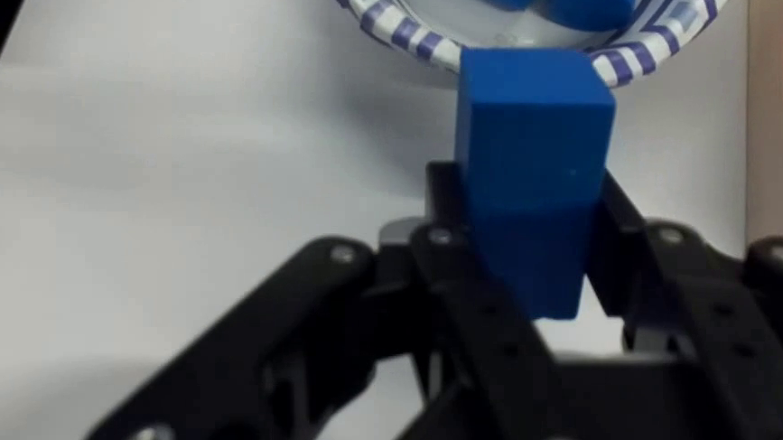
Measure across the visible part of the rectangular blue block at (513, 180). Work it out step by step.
Real span ≈ 3.0 cm
Opposite edges: (461, 177), (600, 186)
Apparent span = √((600 − 461)² + (186 − 177)²) = 139 px
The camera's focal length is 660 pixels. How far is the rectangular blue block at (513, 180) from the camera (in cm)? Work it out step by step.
Distance = focal length × real span / apparent span = 660 × 3.0 / 139 = 14.2 cm
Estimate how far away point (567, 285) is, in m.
0.156
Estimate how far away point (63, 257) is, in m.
0.223
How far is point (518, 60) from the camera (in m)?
0.158
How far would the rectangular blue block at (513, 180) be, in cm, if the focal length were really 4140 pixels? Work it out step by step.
Distance = focal length × real span / apparent span = 4140 × 3.0 / 139 = 89.4 cm
